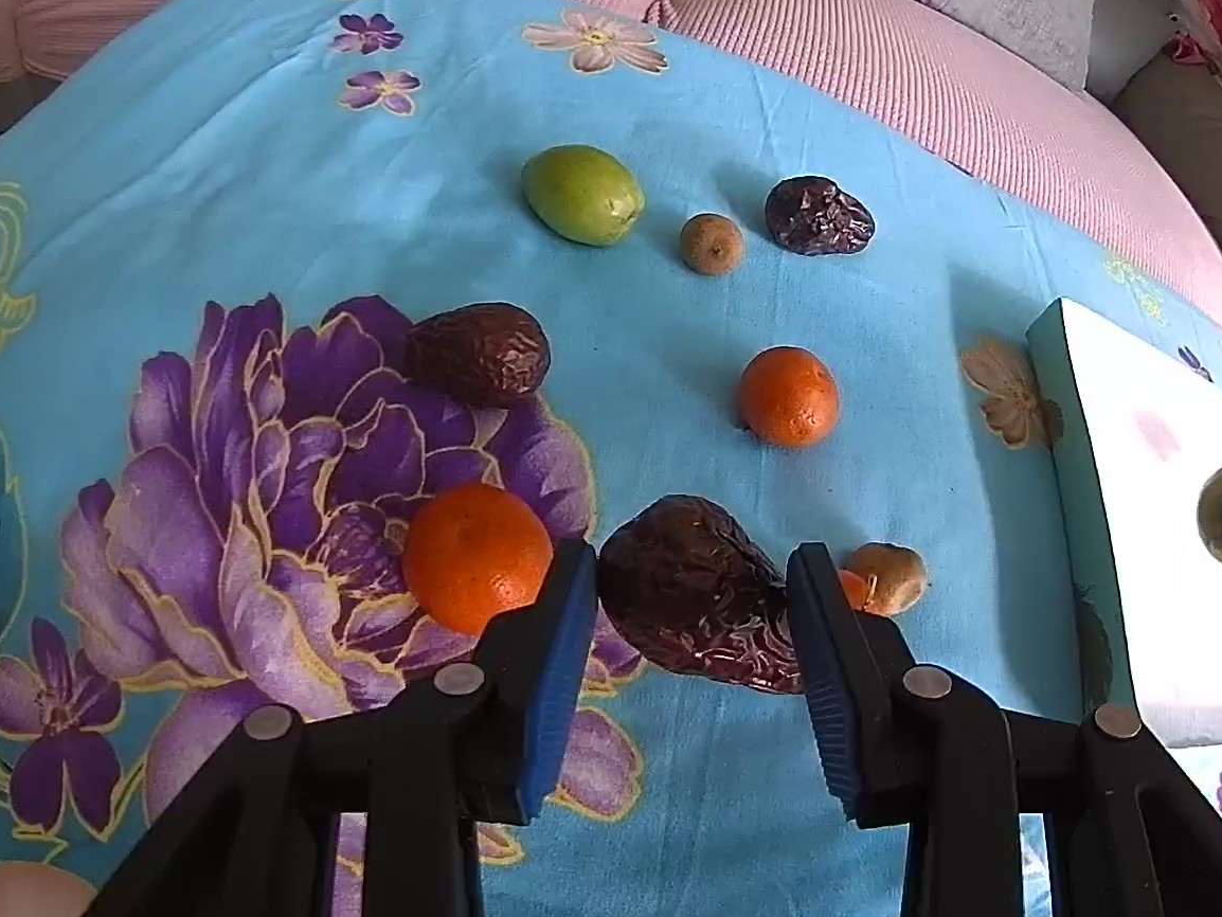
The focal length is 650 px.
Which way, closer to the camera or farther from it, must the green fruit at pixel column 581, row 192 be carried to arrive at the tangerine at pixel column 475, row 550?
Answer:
Closer
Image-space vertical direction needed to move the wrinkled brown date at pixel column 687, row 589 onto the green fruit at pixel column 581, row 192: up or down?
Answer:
Up
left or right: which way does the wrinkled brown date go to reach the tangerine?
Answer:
Left
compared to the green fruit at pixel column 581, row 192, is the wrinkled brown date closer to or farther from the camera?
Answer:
Closer
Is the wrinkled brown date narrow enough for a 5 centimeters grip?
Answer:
Yes
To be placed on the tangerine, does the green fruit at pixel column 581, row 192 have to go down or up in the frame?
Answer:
Down
